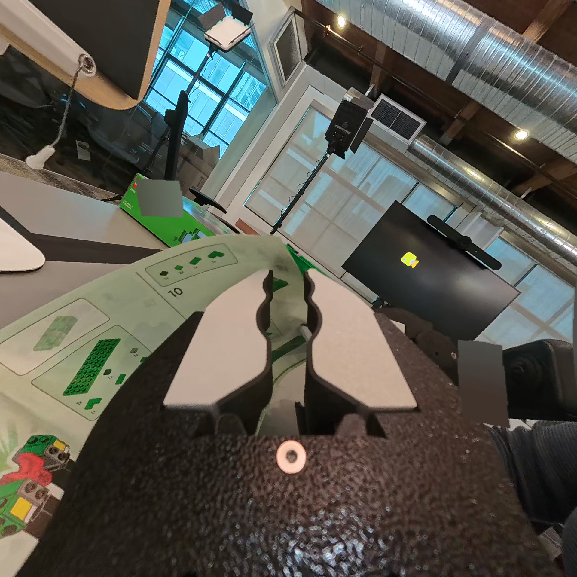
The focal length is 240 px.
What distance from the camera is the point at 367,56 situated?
10.143ft

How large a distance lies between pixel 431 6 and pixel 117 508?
3.002 meters

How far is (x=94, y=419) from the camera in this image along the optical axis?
13.9 centimetres

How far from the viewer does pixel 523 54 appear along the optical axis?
1.732 metres

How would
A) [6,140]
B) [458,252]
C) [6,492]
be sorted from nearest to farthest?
1. [6,492]
2. [6,140]
3. [458,252]

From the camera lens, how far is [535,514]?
0.952 ft

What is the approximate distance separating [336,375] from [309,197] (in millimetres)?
4575

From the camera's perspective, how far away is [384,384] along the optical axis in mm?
69

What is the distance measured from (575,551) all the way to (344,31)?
4.468 metres

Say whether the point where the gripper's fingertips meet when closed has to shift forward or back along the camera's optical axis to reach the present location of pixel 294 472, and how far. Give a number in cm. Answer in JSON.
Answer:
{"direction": "back", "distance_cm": 9.5}

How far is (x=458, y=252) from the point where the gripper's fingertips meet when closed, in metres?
3.235

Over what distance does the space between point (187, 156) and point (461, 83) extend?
3.545 meters

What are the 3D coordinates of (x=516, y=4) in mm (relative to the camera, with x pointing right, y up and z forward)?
(1890, 2358, 2007)

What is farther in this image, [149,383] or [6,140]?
[6,140]

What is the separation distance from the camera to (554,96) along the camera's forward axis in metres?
1.746

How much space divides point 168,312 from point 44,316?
0.217 ft

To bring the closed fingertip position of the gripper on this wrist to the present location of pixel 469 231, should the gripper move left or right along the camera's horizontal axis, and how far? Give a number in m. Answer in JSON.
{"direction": "right", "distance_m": 2.718}

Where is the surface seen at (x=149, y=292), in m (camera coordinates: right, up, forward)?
(-0.084, -0.003, 0.146)

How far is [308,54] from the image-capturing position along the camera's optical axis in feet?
11.965

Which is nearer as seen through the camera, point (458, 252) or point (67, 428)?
point (67, 428)

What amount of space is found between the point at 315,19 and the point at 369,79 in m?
1.019

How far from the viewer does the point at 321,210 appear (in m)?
4.302

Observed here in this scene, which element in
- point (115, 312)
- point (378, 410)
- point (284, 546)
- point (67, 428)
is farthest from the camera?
point (115, 312)

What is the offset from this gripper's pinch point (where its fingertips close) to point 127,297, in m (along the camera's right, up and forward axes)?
(-0.097, -0.014, 0.002)

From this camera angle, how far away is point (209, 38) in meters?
1.661

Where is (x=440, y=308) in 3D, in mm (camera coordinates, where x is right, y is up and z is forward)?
(1749, -230, 2787)

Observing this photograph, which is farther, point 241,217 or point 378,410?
point 241,217
